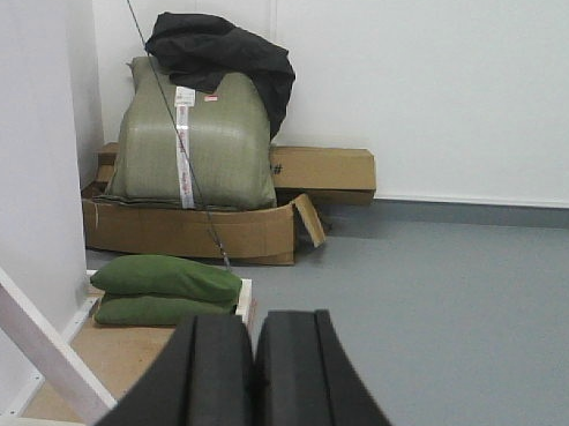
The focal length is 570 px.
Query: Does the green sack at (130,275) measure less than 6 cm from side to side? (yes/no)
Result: No
